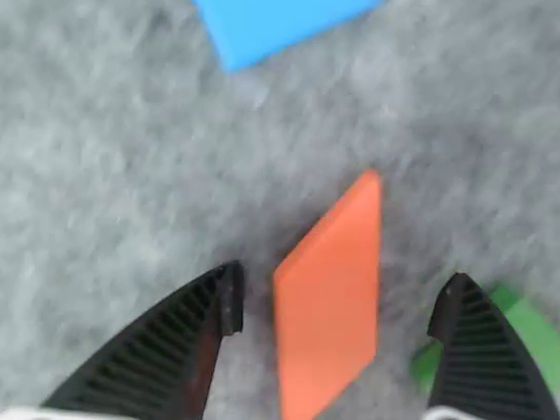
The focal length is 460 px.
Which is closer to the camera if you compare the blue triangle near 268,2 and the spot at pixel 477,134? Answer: the blue triangle near 268,2
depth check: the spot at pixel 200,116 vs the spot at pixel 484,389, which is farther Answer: the spot at pixel 200,116
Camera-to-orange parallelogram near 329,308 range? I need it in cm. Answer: 11.8 centimetres
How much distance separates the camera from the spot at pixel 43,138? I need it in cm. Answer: 10.2 centimetres
